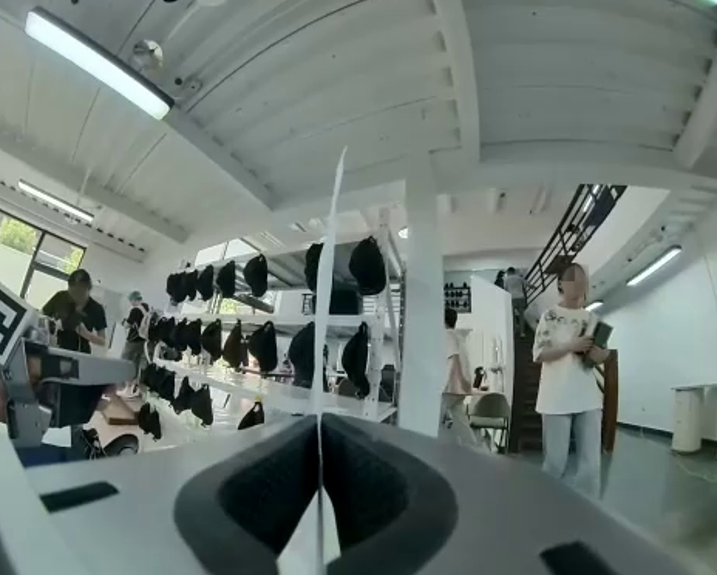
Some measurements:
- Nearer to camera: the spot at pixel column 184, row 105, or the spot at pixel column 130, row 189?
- The spot at pixel column 184, row 105
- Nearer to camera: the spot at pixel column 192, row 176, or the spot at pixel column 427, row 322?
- The spot at pixel column 427, row 322
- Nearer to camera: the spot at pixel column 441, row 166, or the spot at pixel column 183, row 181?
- The spot at pixel column 441, row 166
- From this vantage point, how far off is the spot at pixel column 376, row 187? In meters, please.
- About 1.83 metres
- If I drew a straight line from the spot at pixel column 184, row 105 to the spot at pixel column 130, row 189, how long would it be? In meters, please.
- About 1.65 metres
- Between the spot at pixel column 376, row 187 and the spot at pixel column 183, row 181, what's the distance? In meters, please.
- About 2.05 metres
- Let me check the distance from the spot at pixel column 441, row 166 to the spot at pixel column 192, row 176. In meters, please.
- About 2.35 metres
